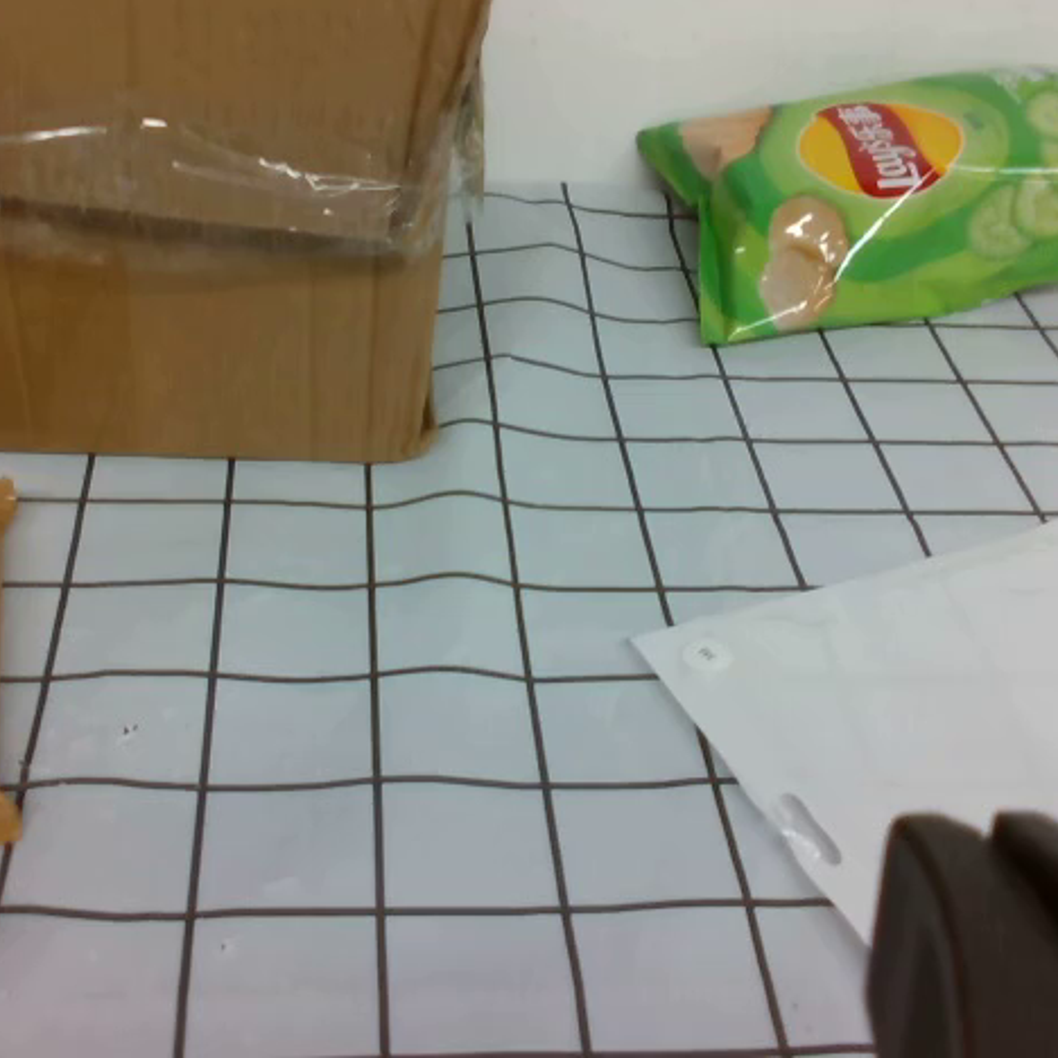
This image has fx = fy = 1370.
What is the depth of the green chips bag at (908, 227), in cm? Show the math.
True size ~ 9.9 cm
Opposite edges: (883, 86), (925, 315)
Apparent size = sqrt((925 - 883)**2 + (315 - 86)**2) = 233 px
Depth = focal length * true size / apparent size = 1370 * 9.9 / 233 = 58.2 cm
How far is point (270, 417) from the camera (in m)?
0.467
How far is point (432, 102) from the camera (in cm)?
37.8
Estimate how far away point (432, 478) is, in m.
0.482
